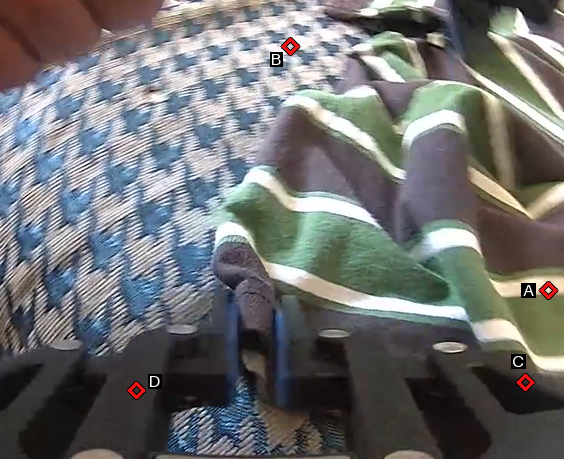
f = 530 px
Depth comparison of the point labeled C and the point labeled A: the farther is the point labeled A.
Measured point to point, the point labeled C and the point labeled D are 2.5in apart.
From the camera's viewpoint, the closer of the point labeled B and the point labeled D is the point labeled D.
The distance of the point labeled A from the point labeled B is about 7.5in.
